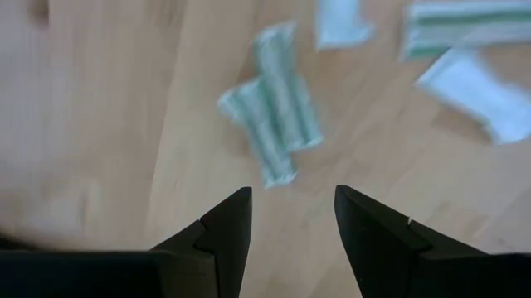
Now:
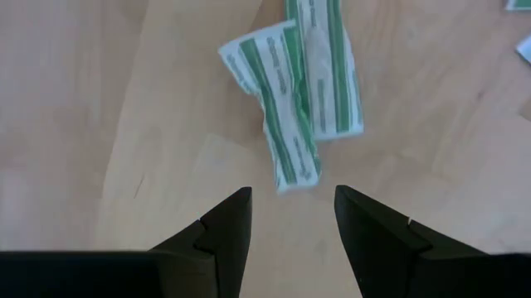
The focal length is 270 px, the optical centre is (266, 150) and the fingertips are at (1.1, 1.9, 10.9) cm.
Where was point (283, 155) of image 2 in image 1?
[267, 162]
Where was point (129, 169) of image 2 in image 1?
[167, 174]
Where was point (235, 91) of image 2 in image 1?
[230, 123]
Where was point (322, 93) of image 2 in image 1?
[288, 121]
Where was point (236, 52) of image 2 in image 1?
[228, 100]
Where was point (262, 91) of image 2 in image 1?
[247, 123]
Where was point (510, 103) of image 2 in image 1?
[423, 119]
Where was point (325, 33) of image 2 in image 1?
[284, 81]
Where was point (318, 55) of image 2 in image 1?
[282, 95]
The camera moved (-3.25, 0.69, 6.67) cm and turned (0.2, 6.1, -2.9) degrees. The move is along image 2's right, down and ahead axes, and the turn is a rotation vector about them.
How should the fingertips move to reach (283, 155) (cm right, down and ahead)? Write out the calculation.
Same point in image 1: (267, 162)
Lens distortion: small
Without the rotation = (267, 162) rotated by (-0.2, -6.1, 2.9) degrees = (238, 162)
Parallax in x = 238 - 283 = -45 px
Pixels from centre = 238 - 266 = -28 px
Depth = (focal length * move right - pixels from centre * move ahead) / parallax = (270 * (-3.25) - (-28) * 6.67) / (-45) = (-877.5 - (-186.76)) / (-45) = -690.74 / (-45) = 15.3 cm
Right of the camera = (x - centre x) * depth / focal length = (283 - 266) * 15.3 / 270 = 1.0 cm
Down from the camera = (y - centre y) * depth / focal length = (155 - 150) * 15.3 / 270 = 0.3 cm
Offset = (right, down, depth) - fingertips = (1.0, 0.3, 15.3) - (1.1, 1.9, 10.9) = (-0.1, -1.6, 4.4) cm
Between the fingers? no
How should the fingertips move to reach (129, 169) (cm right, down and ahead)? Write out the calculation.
Same point in image 1: (167, 174)
Lens distortion: small
Without the rotation = (167, 174) rotated by (-0.2, -6.1, 2.9) degrees = (132, 170)
Parallax in x = 132 - 129 = 3 px, too small to triangulate
Depth: about 15.9 cm
Right of the camera = (x - centre x) * depth / focal length = (129 - 266) * 15.9 / 270 = -8.1 cm
Down from the camera = (y - centre y) * depth / focal length = (169 - 150) * 15.9 / 270 = 1.1 cm
Offset = (right, down, depth) - fingertips = (-8.1, 1.1, 15.9) - (1.1, 1.9, 10.9) = (-9.2, -0.8, 5.0) cm
Between the fingers? no
